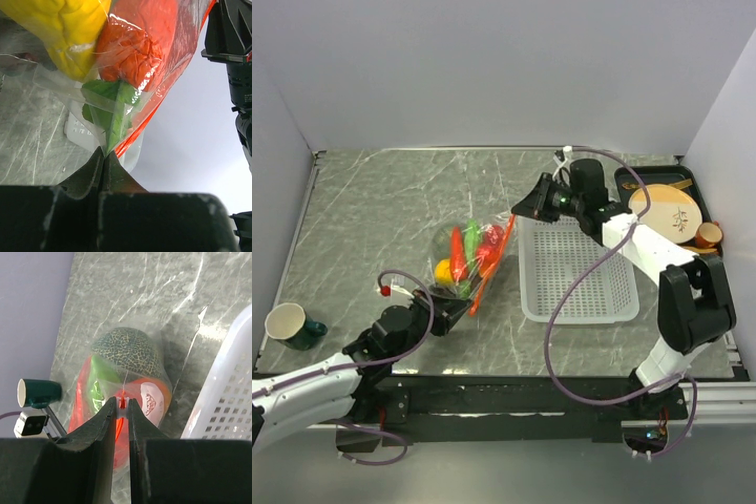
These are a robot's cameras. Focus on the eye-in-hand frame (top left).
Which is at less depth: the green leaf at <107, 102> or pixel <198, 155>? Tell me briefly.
The green leaf at <107, 102> is the nearer one.
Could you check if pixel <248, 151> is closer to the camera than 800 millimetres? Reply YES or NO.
YES
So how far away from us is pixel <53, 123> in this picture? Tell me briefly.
Depth: 283 millimetres.
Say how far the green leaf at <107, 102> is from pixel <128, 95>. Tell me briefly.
Approximately 13 millimetres.
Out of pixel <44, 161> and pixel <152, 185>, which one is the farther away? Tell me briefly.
Pixel <152, 185>.
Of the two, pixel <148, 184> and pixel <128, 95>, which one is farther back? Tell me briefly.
I think pixel <148, 184>.
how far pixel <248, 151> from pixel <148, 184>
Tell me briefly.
About 483 millimetres.
